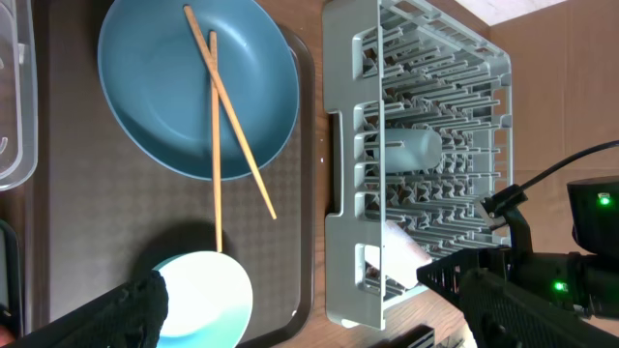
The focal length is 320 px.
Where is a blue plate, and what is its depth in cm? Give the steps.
Position in the image: (153, 72)
Opposite edges: (103, 89), (298, 89)
Apparent size = 298 - 103 = 195 px
Real size ≈ 19.7 cm
Distance from the camera = focal length × real size / apparent size = 320 × 19.7 / 195 = 32.3 cm
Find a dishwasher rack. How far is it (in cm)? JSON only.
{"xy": [418, 73], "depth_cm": 58.7}
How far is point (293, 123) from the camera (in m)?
0.370
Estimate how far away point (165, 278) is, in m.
0.315
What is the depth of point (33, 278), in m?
0.251
